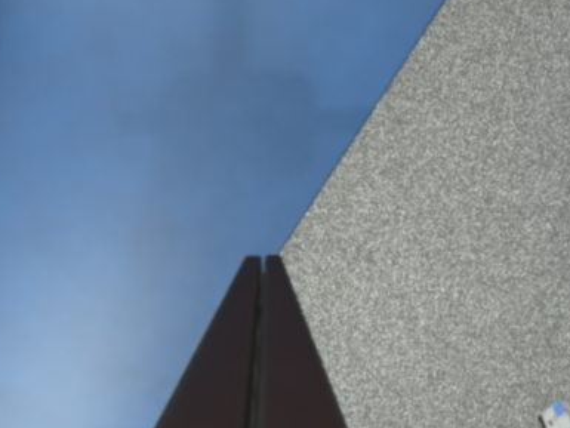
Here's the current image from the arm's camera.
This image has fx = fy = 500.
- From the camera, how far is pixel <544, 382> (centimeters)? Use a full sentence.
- Pixel <544, 382> is at a depth of 162.5 cm.
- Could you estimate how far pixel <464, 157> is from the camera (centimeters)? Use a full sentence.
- The distance from the camera to pixel <464, 157> is 115.4 cm.
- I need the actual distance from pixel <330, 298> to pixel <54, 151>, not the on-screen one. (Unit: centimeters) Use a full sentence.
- Between pixel <330, 298> and pixel <54, 151>, the distance is 125.2 cm.
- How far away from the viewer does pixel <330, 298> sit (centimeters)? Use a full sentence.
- The range from the camera to pixel <330, 298> is 143.9 cm.
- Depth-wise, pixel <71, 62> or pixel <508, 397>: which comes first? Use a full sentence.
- Of pixel <71, 62> and pixel <508, 397>, the lower depth value goes to pixel <71, 62>.
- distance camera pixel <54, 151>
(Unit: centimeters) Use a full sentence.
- In this image, the depth of pixel <54, 151> is roughly 23.8 cm.
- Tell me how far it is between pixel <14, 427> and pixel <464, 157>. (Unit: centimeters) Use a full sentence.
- The 3D distance between pixel <14, 427> and pixel <464, 157> comes to 102.7 cm.
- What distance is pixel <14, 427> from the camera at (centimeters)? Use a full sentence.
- The depth of pixel <14, 427> is 37.0 cm.
